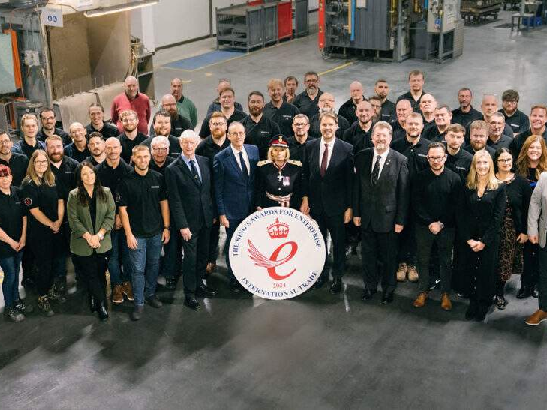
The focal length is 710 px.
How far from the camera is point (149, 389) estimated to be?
20.8ft

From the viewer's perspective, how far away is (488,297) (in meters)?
7.36

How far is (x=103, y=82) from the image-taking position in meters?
14.3

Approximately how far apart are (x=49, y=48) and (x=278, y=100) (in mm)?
5260

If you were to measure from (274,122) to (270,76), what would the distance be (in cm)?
1073

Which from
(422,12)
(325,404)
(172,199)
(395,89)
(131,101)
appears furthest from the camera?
(422,12)

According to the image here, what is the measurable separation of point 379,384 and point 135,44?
32.9ft

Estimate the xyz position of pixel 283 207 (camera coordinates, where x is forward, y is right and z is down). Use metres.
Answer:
(7.57, 0.10, 0.02)

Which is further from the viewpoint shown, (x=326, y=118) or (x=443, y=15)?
(x=443, y=15)

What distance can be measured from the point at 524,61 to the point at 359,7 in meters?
4.95

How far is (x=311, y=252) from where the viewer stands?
303 inches

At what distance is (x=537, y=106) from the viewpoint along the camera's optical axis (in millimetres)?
8354

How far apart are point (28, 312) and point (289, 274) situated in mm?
2853

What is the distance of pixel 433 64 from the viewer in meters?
20.5

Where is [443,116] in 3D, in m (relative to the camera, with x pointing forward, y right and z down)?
(8.35, 1.98, -1.03)

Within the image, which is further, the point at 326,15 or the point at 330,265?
the point at 326,15

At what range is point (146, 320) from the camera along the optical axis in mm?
7456

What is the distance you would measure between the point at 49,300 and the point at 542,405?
5.08 m

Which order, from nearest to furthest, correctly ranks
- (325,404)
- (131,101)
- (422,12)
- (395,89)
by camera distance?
(325,404) → (131,101) → (395,89) → (422,12)

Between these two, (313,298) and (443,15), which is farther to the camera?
(443,15)

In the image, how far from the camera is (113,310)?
7.65 m

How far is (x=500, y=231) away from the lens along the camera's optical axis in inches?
280

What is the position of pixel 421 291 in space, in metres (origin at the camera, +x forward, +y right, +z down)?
(7.81, 1.61, 0.95)
